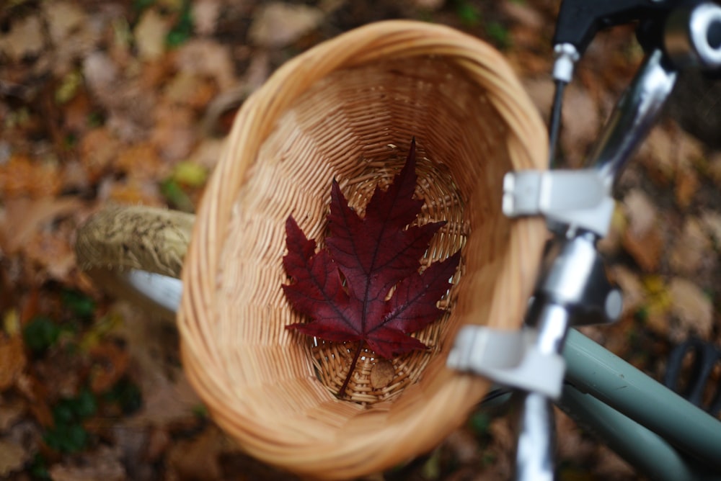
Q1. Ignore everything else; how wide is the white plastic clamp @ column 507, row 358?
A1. About 1.1 inches

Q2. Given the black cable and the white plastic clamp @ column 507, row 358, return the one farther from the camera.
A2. The black cable

